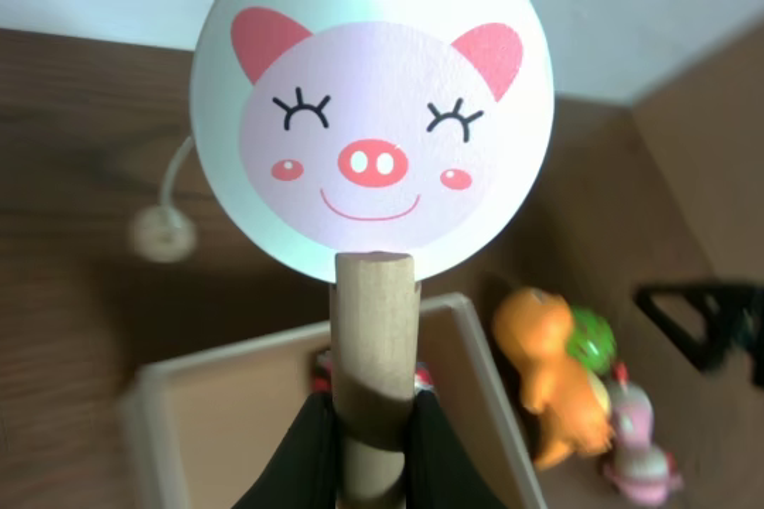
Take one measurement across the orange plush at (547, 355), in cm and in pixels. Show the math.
Real size ≈ 14.5 cm
Endpoints: (527, 288), (578, 453)
Size in the image = √((578 − 527)² + (453 − 288)²) = 173 px
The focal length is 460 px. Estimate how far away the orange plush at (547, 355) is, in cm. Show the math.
Depth = focal length × real size / size in the image = 460 × 14.5 / 173 = 38.6 cm
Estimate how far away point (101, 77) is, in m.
0.334
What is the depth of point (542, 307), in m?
0.406
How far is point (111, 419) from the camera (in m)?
0.256
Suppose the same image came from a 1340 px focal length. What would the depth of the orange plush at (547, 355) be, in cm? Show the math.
Depth = focal length × real size / size in the image = 1340 × 14.5 / 173 = 112.3 cm
